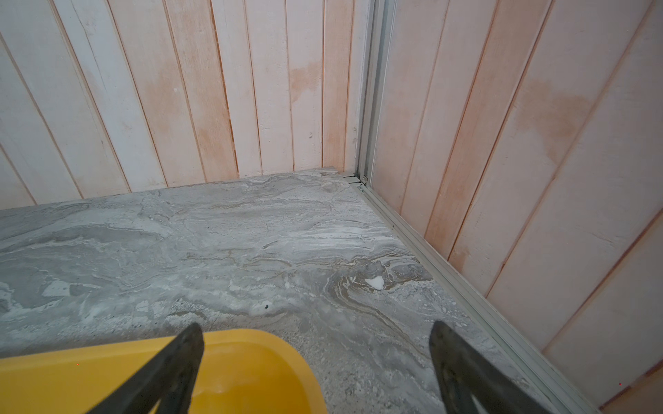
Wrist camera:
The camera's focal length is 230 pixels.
Is the fingertip distance to the yellow tray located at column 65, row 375 shorter than 300 mm? (yes/no)
Yes
